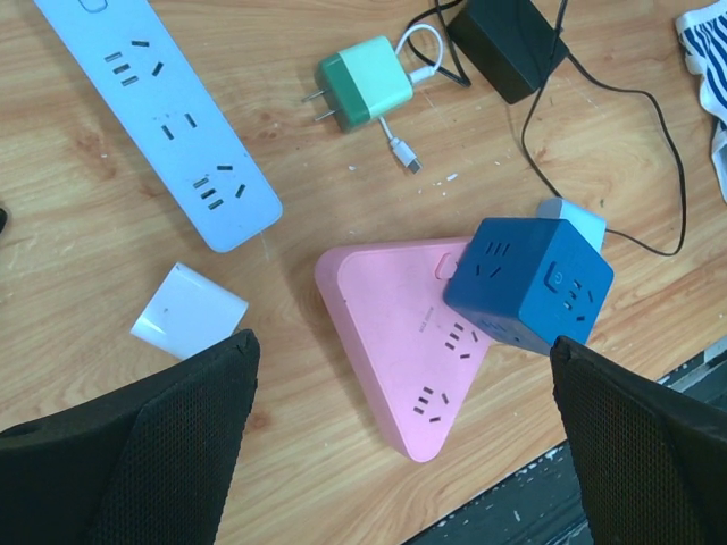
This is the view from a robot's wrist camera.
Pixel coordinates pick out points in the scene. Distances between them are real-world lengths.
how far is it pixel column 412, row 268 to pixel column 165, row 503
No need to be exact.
It's about 0.19 m.

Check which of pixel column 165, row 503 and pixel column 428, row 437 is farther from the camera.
Pixel column 428, row 437, I'd say.

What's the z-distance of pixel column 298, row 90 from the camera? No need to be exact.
Depth: 0.30 m.

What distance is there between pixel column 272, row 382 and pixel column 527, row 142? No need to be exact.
About 0.24 m.

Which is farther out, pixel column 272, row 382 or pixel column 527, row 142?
I'd go with pixel column 527, row 142.

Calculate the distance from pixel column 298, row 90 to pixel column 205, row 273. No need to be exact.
Close to 0.12 m.

